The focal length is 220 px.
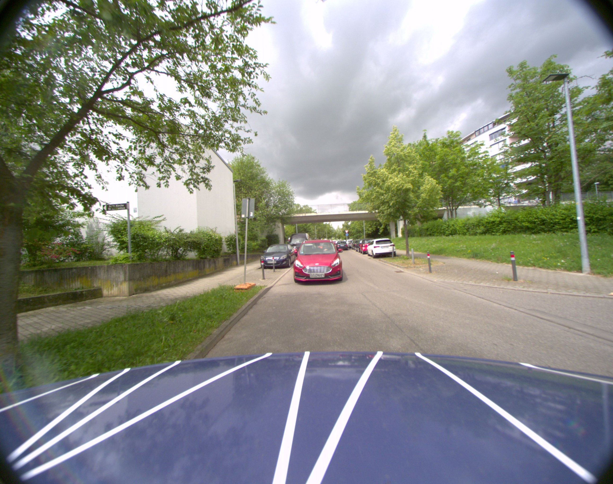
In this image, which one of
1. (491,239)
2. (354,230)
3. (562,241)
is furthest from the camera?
(354,230)

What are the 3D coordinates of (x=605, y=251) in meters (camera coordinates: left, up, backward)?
(-10.15, -0.25, -7.35)

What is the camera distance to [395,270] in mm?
11430

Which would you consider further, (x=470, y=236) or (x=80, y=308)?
(x=470, y=236)

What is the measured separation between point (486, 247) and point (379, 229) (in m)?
44.7

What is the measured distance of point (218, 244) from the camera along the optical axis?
40.6ft

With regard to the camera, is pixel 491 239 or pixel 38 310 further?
pixel 491 239

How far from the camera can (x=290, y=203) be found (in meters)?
28.8

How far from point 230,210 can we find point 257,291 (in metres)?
13.3

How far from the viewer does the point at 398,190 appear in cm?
1121

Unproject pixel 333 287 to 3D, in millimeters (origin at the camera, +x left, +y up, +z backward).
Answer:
(-946, -1600, -7944)

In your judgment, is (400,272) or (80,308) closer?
(80,308)

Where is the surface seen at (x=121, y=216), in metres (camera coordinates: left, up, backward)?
(8.70, 1.30, -10.06)

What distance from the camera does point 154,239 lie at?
7.83m

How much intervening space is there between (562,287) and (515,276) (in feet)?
5.64

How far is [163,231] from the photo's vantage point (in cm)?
903

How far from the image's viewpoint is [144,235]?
800cm

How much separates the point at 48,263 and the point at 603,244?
19327 mm

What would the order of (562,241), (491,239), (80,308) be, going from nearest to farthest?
(80,308)
(562,241)
(491,239)

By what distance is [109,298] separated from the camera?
649cm

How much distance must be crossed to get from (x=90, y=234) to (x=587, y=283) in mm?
18185

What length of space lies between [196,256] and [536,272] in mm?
15366

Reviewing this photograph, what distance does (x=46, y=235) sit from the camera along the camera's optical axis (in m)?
8.31
